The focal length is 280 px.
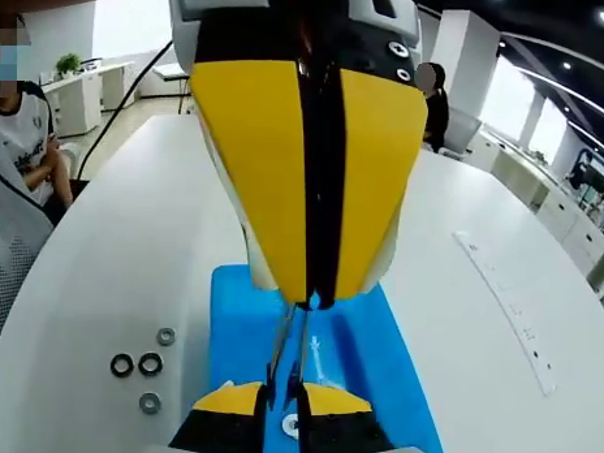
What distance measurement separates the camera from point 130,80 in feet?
10.001

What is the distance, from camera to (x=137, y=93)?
3.415 meters

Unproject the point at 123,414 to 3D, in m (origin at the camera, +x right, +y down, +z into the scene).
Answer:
(-0.118, 0.120, 0.120)

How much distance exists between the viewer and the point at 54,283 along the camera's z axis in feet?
0.589

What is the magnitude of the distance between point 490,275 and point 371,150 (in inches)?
15.81

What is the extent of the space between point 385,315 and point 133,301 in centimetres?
20.2

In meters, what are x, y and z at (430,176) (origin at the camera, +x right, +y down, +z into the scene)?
(0.306, -0.126, 0.604)

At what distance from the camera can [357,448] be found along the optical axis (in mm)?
57

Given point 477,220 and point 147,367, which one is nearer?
point 147,367

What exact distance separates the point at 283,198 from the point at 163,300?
0.204 m

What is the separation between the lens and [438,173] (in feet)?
2.107

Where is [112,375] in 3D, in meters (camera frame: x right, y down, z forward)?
(-0.135, 0.102, 0.140)

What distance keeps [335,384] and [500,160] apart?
301.6 cm

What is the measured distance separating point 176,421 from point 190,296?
10.8 cm

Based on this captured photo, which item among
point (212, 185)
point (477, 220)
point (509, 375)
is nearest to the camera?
point (509, 375)

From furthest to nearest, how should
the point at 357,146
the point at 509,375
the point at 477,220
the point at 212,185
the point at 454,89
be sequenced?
the point at 454,89, the point at 477,220, the point at 212,185, the point at 509,375, the point at 357,146

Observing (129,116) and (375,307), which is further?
(129,116)

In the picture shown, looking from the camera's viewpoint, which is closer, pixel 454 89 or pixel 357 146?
pixel 357 146

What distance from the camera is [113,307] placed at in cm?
18.4

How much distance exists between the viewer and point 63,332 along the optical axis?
0.485 ft

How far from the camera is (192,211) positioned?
1.010 ft

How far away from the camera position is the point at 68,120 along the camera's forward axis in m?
2.136

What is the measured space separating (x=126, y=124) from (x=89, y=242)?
324.2 centimetres
